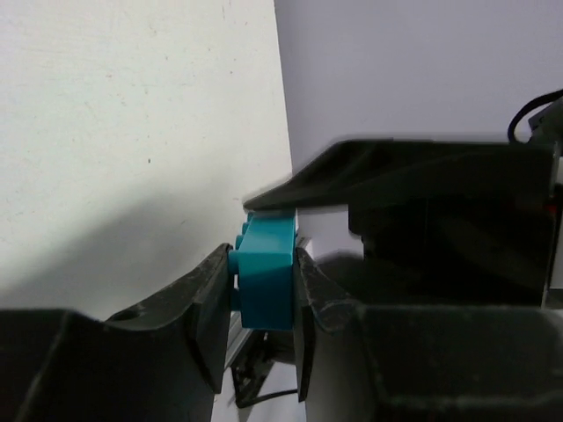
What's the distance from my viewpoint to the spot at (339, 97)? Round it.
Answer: 64 cm
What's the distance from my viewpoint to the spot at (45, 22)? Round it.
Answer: 22 cm
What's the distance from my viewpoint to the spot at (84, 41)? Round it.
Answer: 24 cm
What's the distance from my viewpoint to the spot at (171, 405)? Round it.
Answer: 7 cm
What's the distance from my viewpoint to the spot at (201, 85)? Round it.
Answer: 38 cm
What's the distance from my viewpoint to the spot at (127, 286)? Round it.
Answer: 28 cm
